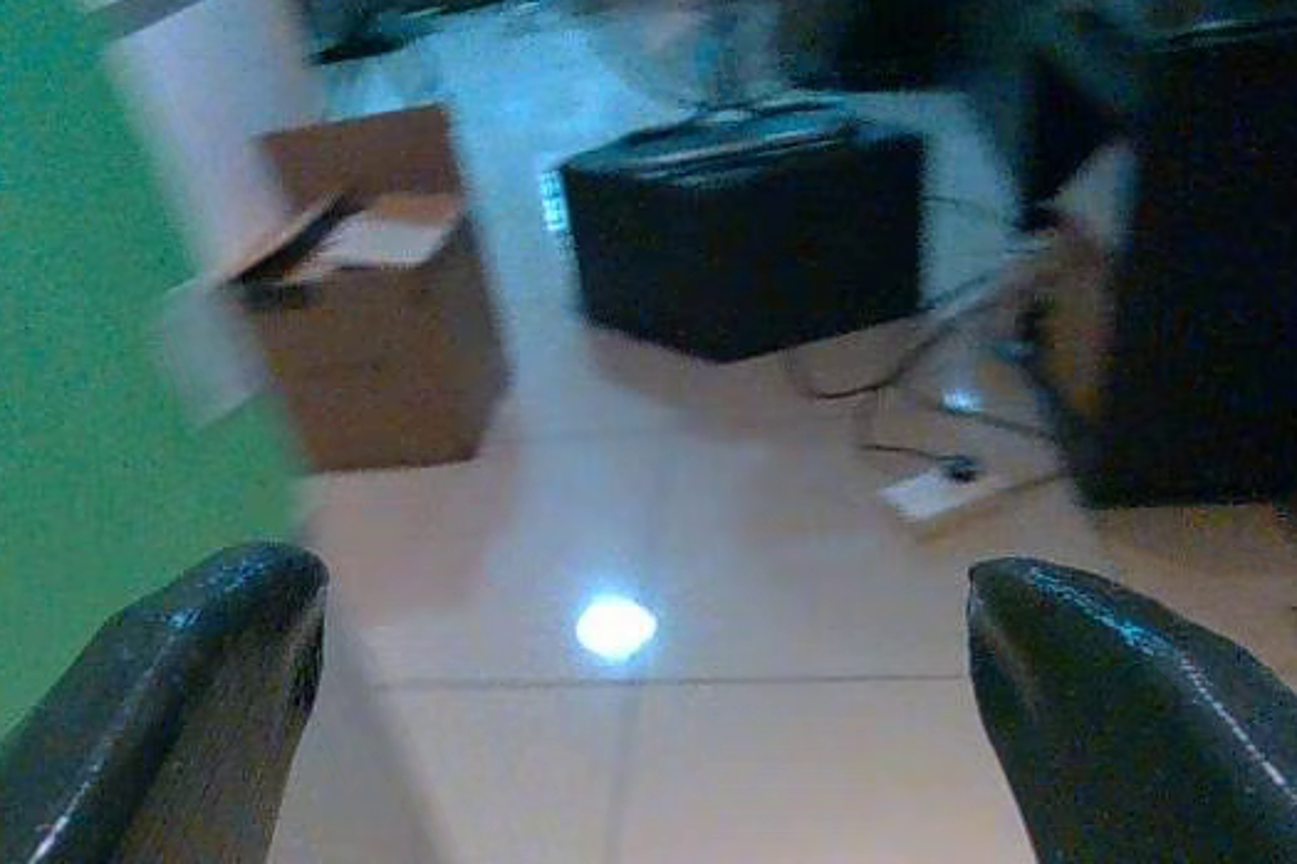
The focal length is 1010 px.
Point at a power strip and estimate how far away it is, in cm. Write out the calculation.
Position in the image: (931, 501)
Edge pixels: (896, 516), (999, 474)
Size in pixels = sqrt((999 - 896)^2 + (516 - 474)^2) = 111 px
Actual size ≈ 13.2 cm
Depth = focal length * actual size / size in pixels = 1010 * 13.2 / 111 = 120.1 cm
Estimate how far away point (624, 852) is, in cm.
94.3
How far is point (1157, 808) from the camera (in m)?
0.072
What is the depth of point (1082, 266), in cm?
105.6
